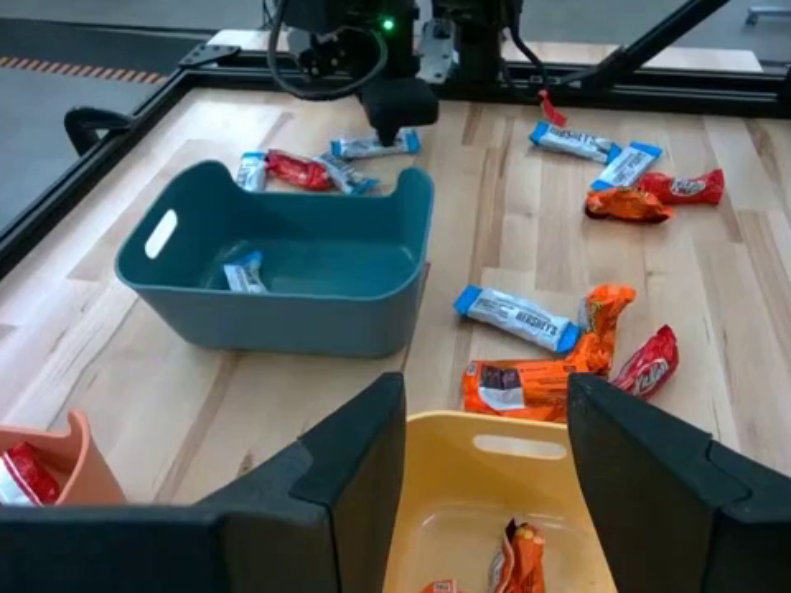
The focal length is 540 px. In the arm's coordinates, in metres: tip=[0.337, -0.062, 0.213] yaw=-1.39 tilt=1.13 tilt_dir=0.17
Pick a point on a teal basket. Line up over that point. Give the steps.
Teal basket: pixel (341, 244)
Going straight down, the gripper lands: below the image
Offset right in the image ≈ -0.091 m
Offset up in the image ≈ 0.292 m
Image right, in the arm's axes = (cos(yaw), sin(yaw)) = (cos(-1.39), sin(-1.39)) = (0.180, -0.984)
Image up, in the arm's axes = (-sin(yaw), cos(yaw)) = (0.984, 0.180)
Move = offset right × image right + offset up × image up = -0.091 × (0.180, -0.984) + 0.292 × (0.984, 0.180) = (0.271, 0.142) m
Target = tip + move = (0.337, -0.062) + (0.271, 0.142) = (0.608, 0.080) m
Length of the move = √(0.271² + 0.142²) = 0.306 m
Already lined up (within 0.02 m)? 0.306 ≥ 0.02, so no
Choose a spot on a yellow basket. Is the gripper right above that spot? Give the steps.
Yellow basket: pixel (491, 475)
Going straight down, the gripper lands: below the image
Offset right in the image ≈ 0.020 m
Offset up in the image ≈ 0.074 m
Image right, in the arm's axes = (cos(yaw), sin(yaw)) = (cos(-1.39), sin(-1.39)) = (0.180, -0.984)
Image up, in the arm's axes = (-sin(yaw), cos(yaw)) = (0.984, 0.180)
Move = offset right × image right + offset up × image up = 0.020 × (0.180, -0.984) + 0.074 × (0.984, 0.180) = (0.076, -0.006) m
Target = tip + move = (0.337, -0.062) + (0.076, -0.006) = (0.413, -0.068) m
Length of the move = √(0.076² + (-0.006)²) = 0.076 m
Lined up (within 0.02 m)? 0.076 ≥ 0.02, so no
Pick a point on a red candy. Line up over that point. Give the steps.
Red candy: pixel (645, 373)
Going straight down, the gripper lands: below the image
Offset right in the image ≈ 0.126 m
Offset up in the image ≈ 0.148 m
Image right, in the arm's axes = (cos(yaw), sin(yaw)) = (cos(-1.39), sin(-1.39)) = (0.180, -0.984)
Image up, in the arm's axes = (-sin(yaw), cos(yaw)) = (0.984, 0.180)
Move = offset right × image right + offset up × image up = 0.126 × (0.180, -0.984) + 0.148 × (0.984, 0.180) = (0.168, -0.097) m
Target = tip + move = (0.337, -0.062) + (0.168, -0.097) = (0.505, -0.159) m
Length of the move = √(0.168² + (-0.097)²) = 0.194 m
Already lined up (within 0.02 m)? 0.194 ≥ 0.02, so no
